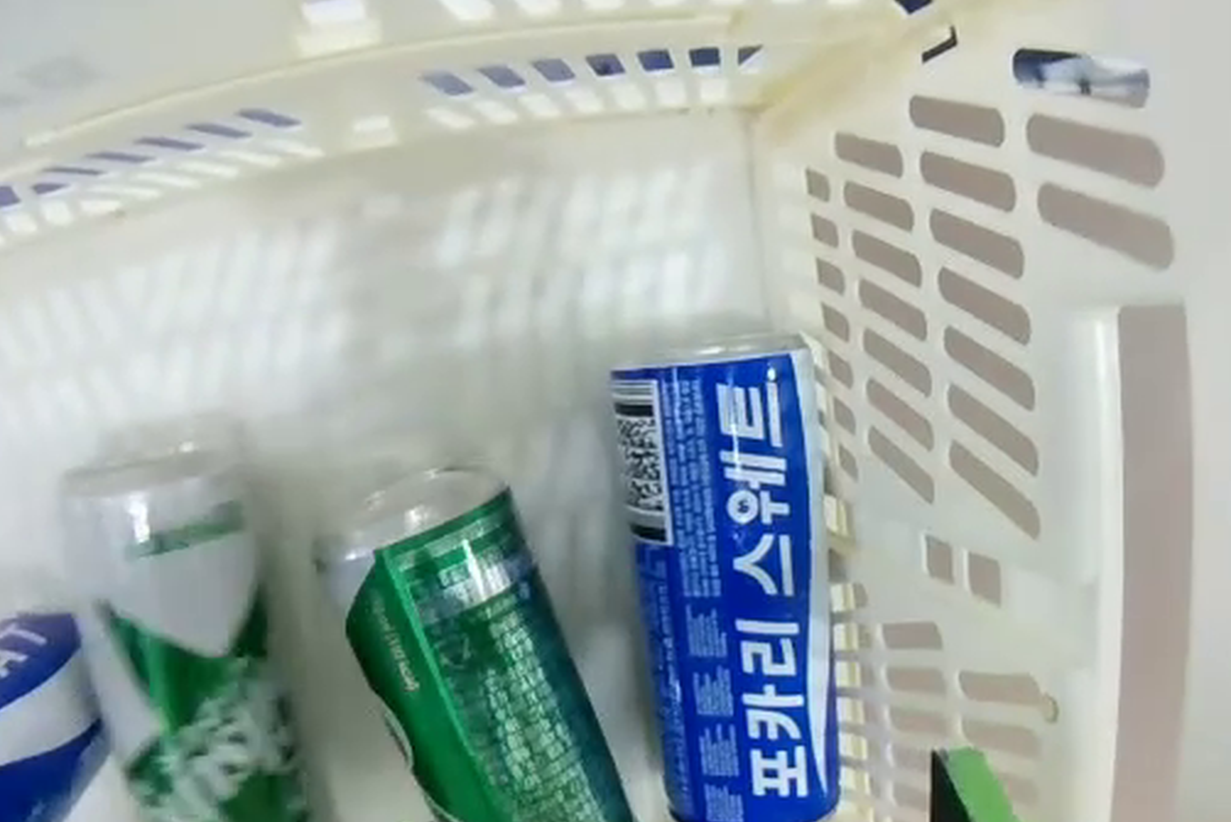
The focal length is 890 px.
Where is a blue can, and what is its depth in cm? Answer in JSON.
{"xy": [717, 425], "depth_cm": 19.9}
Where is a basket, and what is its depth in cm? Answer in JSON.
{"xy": [351, 182], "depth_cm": 21.4}
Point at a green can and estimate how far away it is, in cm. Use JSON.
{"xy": [160, 543], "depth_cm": 18.3}
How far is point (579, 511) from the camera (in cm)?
24.7
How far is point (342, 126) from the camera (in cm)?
18.0
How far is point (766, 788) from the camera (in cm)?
21.9
